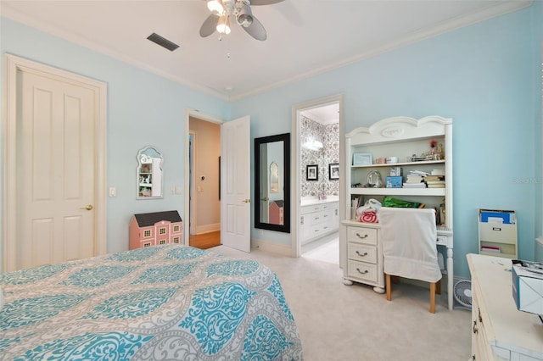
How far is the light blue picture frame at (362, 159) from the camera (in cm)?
282.6
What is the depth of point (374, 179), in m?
2.846
